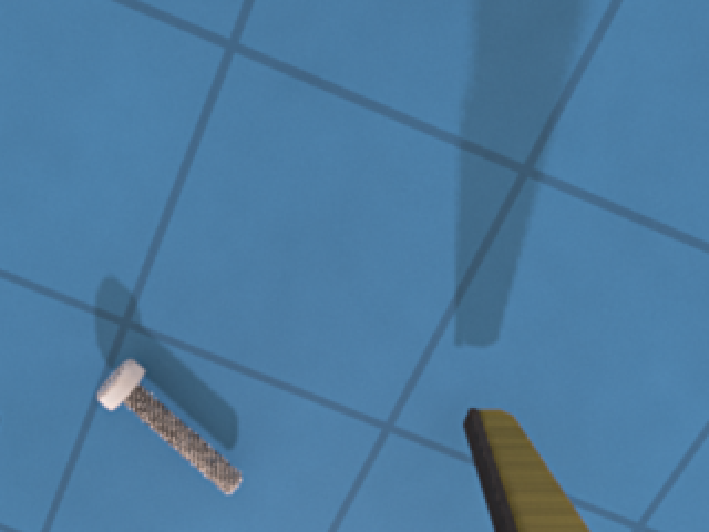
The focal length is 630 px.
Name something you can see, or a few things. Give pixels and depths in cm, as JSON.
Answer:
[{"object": "bolt", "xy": [167, 424], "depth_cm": 11.6}]

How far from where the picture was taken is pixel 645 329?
127 mm

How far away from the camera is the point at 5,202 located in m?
0.106

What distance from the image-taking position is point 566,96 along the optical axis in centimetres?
11.1

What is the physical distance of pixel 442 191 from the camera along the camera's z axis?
11.4 centimetres

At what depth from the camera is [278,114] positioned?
0.349 ft

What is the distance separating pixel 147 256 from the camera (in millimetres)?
112

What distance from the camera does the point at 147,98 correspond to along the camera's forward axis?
10.3 centimetres

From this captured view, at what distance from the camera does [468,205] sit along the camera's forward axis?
0.379 feet
